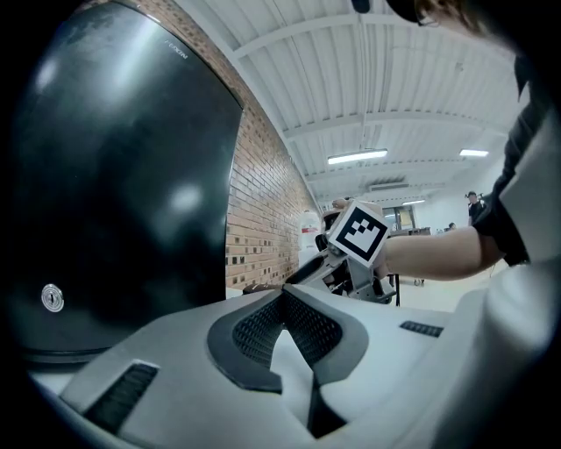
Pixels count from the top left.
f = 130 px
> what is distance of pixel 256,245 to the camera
Close to 98.4 cm.
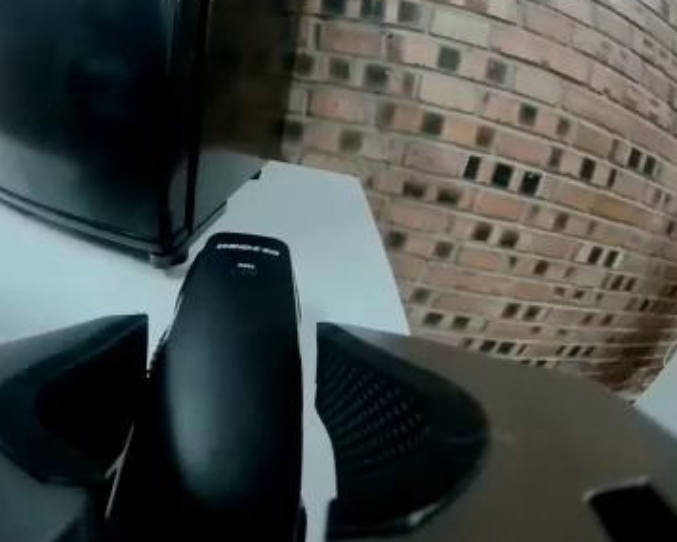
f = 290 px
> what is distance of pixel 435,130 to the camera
Close to 49.9 cm.
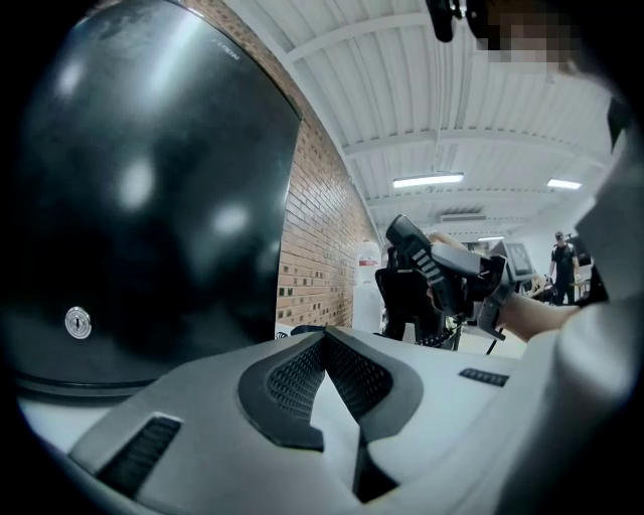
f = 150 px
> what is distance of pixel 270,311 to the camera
Close to 18.6 cm.
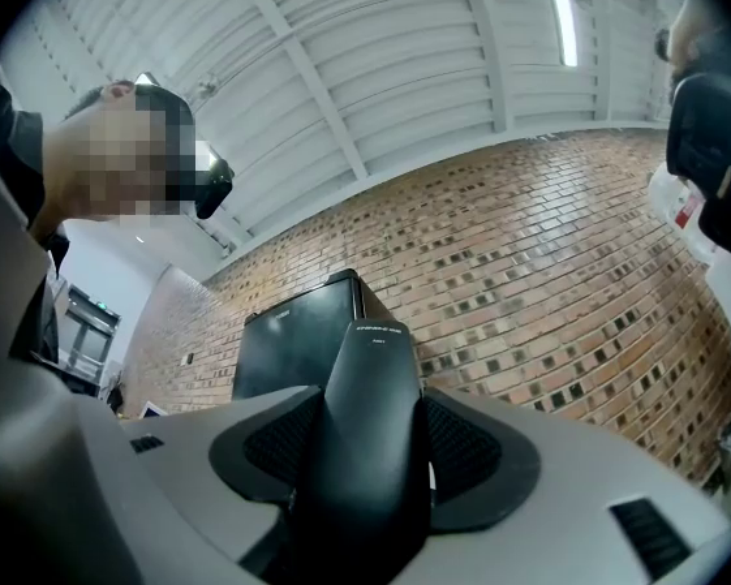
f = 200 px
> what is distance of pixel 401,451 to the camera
Close to 8.6 cm.
